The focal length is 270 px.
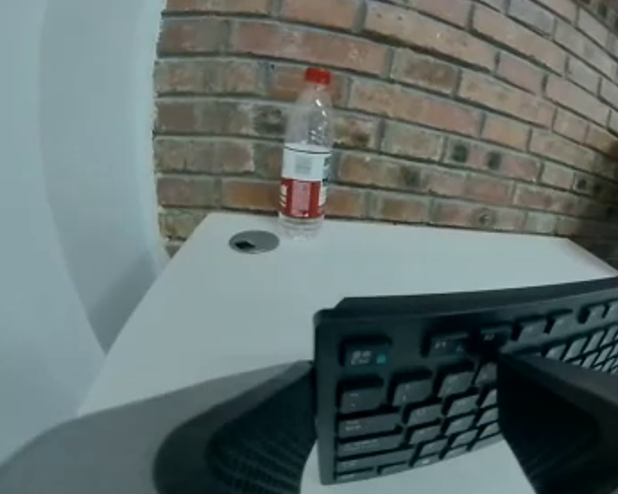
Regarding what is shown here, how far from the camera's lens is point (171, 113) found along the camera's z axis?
39.2cm

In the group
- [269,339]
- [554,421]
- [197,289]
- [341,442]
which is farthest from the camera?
[197,289]

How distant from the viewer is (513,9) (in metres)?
0.274

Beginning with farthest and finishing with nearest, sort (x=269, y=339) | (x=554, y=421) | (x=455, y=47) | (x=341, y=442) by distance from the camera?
(x=455, y=47), (x=269, y=339), (x=341, y=442), (x=554, y=421)

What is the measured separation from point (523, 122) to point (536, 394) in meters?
0.533

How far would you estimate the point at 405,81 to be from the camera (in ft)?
1.166

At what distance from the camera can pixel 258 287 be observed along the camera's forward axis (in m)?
0.297

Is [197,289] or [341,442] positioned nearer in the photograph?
[341,442]

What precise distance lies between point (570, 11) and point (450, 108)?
0.357 m

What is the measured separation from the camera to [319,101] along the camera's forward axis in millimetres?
315

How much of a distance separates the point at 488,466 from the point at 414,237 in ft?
1.162

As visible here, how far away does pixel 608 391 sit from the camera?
31mm

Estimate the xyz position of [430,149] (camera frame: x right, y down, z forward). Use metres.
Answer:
(0.196, -0.166, 0.403)

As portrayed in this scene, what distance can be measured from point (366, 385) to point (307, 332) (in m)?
0.166

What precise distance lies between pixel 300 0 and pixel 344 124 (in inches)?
7.70

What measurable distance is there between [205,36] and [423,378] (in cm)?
47.3

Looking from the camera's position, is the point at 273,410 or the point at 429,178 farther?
the point at 429,178

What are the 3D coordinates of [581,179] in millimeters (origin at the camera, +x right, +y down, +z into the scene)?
(613, -157, 404)

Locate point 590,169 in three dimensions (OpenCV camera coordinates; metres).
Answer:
(0.637, -0.185, 0.389)

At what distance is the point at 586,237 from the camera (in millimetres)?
472

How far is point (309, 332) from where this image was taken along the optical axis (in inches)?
9.52

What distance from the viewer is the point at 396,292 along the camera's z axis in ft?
0.956

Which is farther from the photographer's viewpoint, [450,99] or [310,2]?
[450,99]
